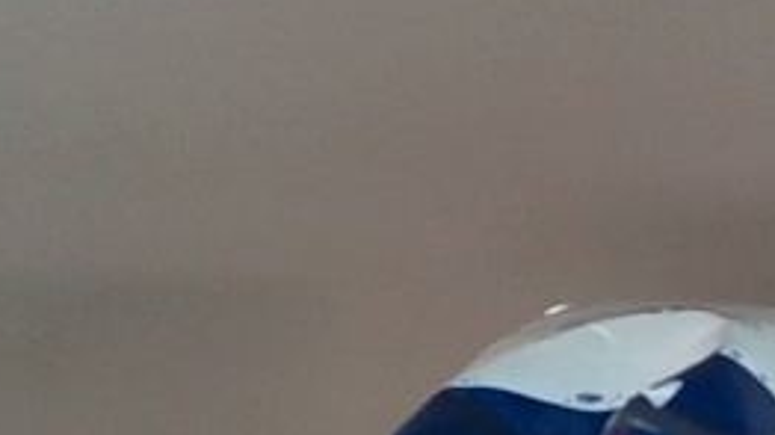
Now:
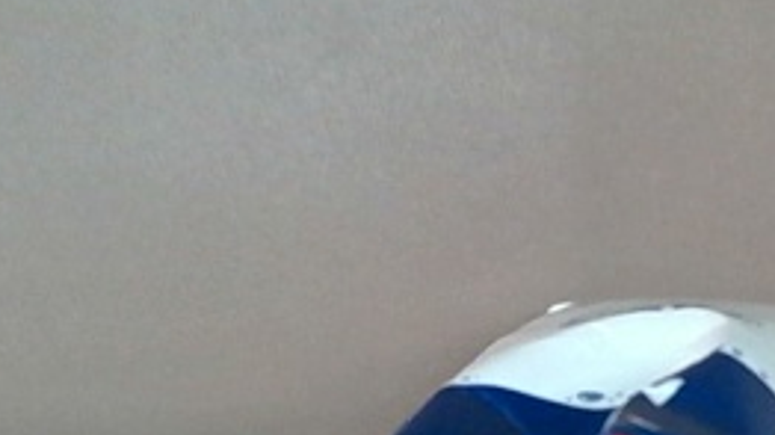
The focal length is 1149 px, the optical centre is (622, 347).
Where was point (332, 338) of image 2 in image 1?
[460, 133]
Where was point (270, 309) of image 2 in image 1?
[419, 115]
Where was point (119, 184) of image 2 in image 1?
[310, 33]
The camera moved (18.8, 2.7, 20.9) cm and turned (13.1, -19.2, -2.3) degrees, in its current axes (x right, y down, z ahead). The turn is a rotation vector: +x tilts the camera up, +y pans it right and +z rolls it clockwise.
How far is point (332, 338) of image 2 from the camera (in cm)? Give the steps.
Same point in image 1: (460, 133)
Lens distortion: small
Without the rotation = (460, 133) rotated by (-13.1, 19.2, 2.3) degrees = (853, 401)
Shift in x = 853 − 332 = 521 px
Pixels from centre = 853 − 622 = 231 px
Depth = (focal length × move right − pixels from centre × move ahead) / shift = (1149 × 18.8 − 231 × 20.9) / 521 = (21601.2 − 4827.9) / 521 = 16773.3 / 521 = 32.2 cm
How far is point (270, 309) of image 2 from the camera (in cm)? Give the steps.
Same point in image 1: (419, 115)
Lens distortion: small
Without the rotation = (419, 115) rotated by (-13.1, 19.2, 2.3) degrees = (814, 383)
Shift in x = 814 − 270 = 544 px
Pixels from centre = 814 − 622 = 192 px
Depth = (focal length × move right − pixels from centre × move ahead) / shift = (1149 × 18.8 − 192 × 20.9) / 544 = (21601.2 − 4012.8) / 544 = 17588.4 / 544 = 32.3 cm
